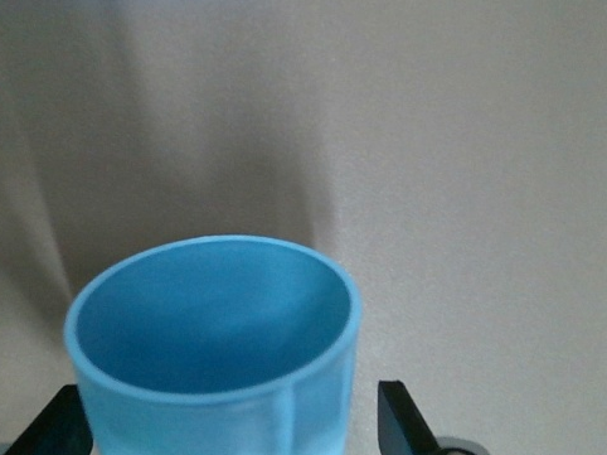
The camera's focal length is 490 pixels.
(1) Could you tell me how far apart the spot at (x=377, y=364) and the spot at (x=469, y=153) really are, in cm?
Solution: Around 8.9 cm
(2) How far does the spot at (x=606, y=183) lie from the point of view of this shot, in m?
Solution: Around 0.198 m
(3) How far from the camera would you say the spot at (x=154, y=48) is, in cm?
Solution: Around 15.2 cm
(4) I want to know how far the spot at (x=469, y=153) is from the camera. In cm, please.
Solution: Around 18.4 cm
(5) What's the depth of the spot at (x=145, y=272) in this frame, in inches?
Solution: Around 5.9 in
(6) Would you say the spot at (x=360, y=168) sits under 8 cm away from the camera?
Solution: No
